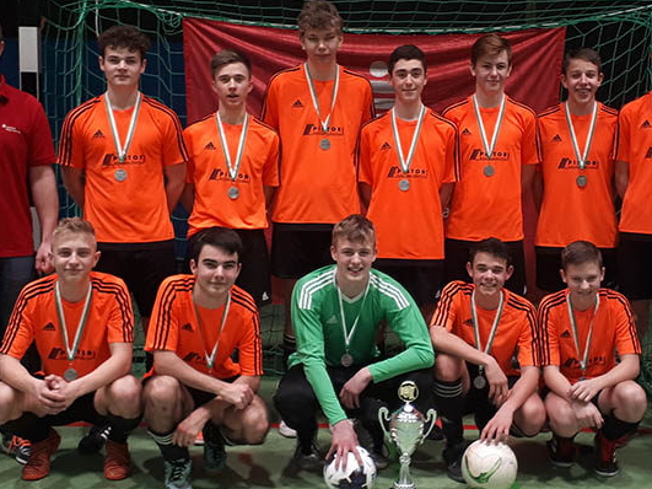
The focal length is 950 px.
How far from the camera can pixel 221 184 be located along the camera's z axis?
14.1ft

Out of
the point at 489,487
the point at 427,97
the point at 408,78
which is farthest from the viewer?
the point at 427,97

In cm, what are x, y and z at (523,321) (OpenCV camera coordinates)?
(81, 31, 389)

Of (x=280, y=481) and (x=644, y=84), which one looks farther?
(x=644, y=84)

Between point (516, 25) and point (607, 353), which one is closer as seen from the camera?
point (607, 353)

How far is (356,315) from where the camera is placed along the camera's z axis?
12.5ft

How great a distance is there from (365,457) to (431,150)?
1.46 meters

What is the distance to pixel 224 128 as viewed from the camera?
14.2 ft

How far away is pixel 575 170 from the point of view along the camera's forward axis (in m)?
4.39

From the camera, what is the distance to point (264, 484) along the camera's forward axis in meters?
3.76

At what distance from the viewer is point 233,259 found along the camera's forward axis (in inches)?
143

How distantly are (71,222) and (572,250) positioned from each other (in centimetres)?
197

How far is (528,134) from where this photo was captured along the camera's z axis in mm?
4421

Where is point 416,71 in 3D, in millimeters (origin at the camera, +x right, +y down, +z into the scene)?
(404, -766, 4187)

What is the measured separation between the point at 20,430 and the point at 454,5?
516cm

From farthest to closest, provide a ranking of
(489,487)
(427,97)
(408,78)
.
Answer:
(427,97)
(408,78)
(489,487)

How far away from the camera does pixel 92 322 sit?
3.74m

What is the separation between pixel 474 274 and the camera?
3.85 metres

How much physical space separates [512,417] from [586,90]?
5.18ft

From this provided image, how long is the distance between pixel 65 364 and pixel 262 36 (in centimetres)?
274

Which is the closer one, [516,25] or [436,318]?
[436,318]

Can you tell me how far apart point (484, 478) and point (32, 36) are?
3.21 m

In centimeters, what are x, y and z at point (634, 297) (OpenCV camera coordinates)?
(142, 25, 433)
